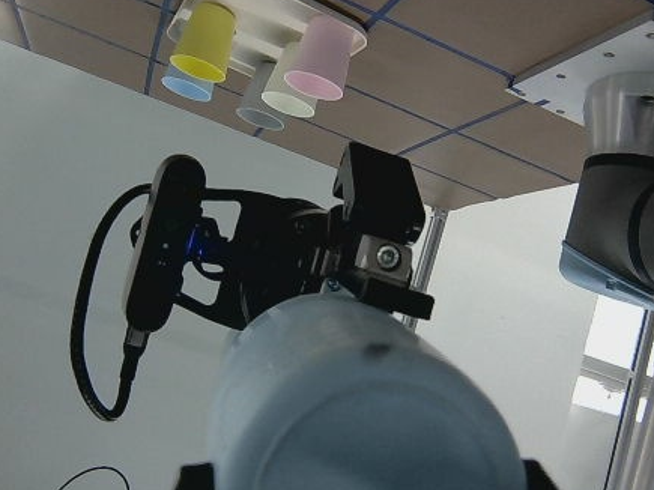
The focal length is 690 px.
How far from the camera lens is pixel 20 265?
7.781ft

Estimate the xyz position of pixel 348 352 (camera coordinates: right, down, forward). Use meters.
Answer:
(0.004, 0.021, 0.136)

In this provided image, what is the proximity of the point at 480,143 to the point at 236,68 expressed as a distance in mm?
414

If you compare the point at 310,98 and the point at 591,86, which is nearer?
the point at 591,86

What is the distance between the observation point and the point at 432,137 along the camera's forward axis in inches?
46.79

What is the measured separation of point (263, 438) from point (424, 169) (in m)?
1.278

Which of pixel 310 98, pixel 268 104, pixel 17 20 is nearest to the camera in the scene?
pixel 310 98

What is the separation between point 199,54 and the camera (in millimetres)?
907

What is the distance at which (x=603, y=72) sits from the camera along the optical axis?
0.784 metres

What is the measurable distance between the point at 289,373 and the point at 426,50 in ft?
2.618

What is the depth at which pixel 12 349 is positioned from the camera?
2359 mm

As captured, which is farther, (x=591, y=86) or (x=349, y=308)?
(x=591, y=86)

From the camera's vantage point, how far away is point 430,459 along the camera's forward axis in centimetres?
13.2

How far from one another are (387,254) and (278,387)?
139 mm

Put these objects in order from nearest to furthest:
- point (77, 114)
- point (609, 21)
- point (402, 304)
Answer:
point (402, 304) → point (609, 21) → point (77, 114)

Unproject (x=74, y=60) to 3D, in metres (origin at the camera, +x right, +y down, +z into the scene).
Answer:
(-0.495, -0.362, 1.351)

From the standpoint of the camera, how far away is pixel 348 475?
130 millimetres

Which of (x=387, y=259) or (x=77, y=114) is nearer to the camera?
(x=387, y=259)

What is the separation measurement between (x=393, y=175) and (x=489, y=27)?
569mm

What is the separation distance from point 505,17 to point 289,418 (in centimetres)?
70.4

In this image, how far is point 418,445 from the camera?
0.132 m

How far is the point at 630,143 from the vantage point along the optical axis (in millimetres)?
757

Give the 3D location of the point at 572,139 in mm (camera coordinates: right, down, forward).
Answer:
(357, -155, 1019)
